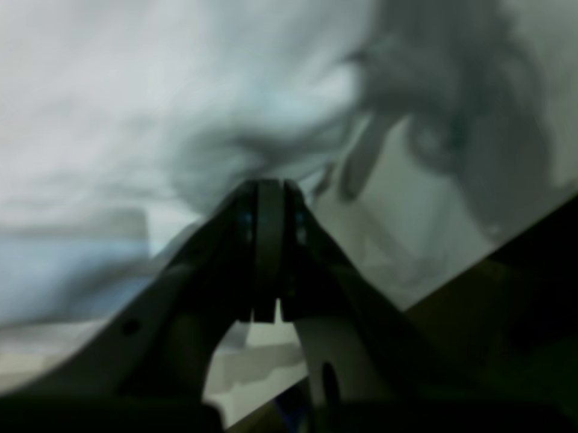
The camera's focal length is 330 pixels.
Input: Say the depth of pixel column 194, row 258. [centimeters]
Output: 8.0cm.
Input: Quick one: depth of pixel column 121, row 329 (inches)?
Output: 2.3in.
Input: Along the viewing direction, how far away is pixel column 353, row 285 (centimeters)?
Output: 7.2cm.
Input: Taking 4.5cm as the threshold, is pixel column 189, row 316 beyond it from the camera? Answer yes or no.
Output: Yes.
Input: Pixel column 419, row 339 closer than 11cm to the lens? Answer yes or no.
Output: Yes.
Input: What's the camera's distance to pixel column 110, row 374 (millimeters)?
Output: 49mm.
